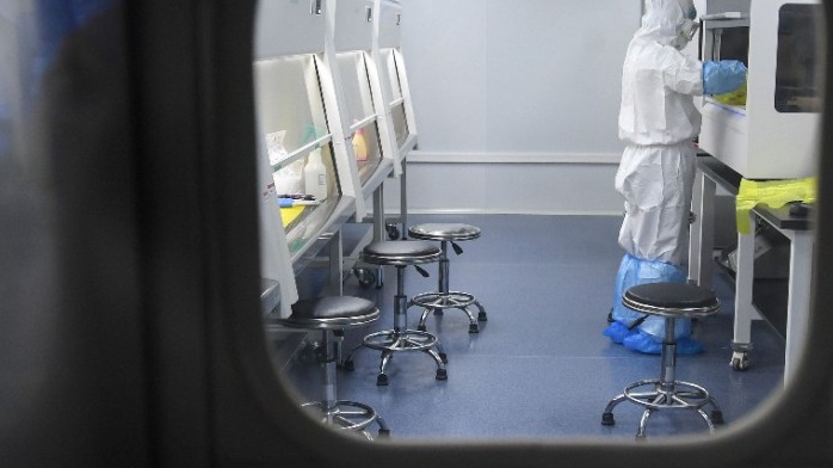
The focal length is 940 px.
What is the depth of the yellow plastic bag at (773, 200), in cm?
341.6
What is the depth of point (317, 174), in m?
3.38
